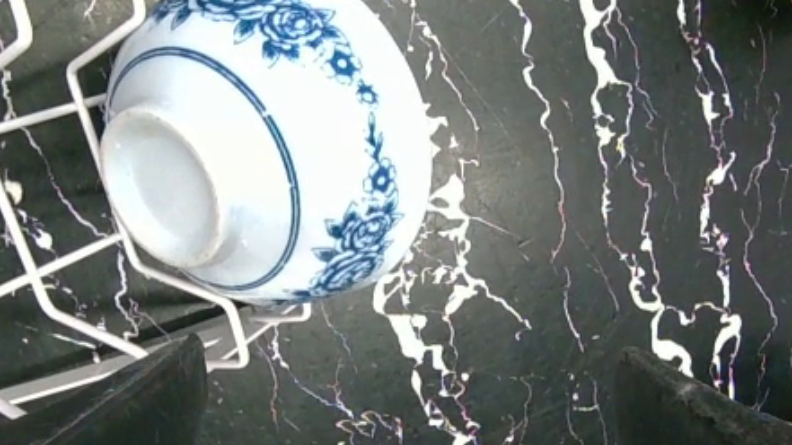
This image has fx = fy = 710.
would 3 cm of forward travel leave the gripper short of the flowered bowl @ x=266, y=146
a) No
b) Yes

b

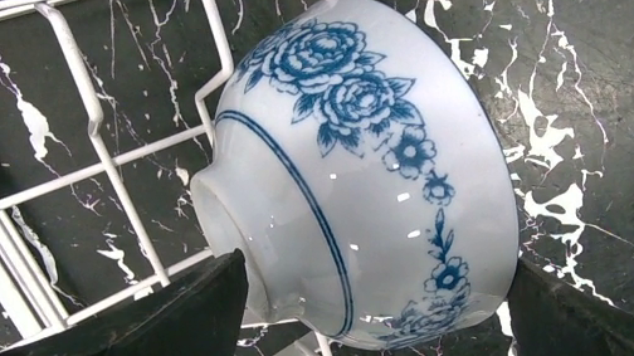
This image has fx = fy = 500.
would 2 cm of forward travel leave the gripper short of the rack @ x=25, y=293
a) Yes
b) No

a

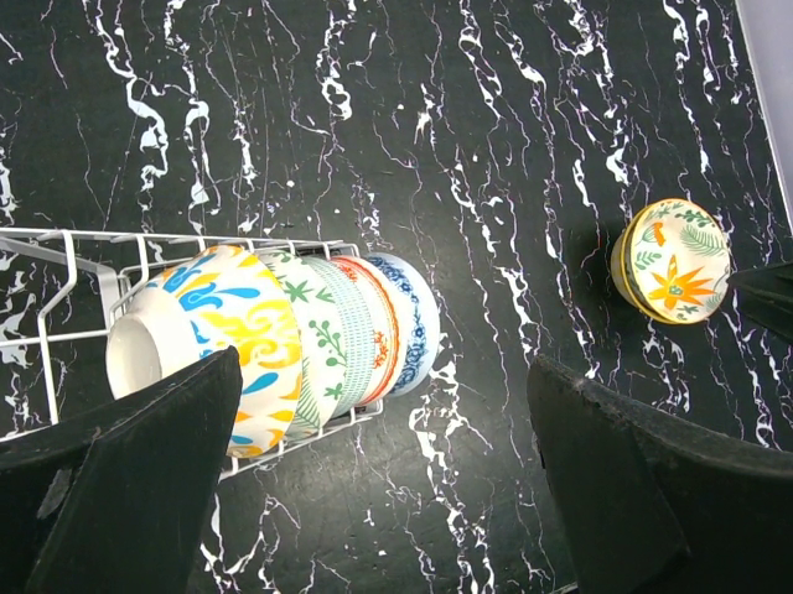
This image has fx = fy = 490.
would 27 cm of forward travel leave the gripper short of the dish rack @ x=114, y=284
a) Yes
b) No

b

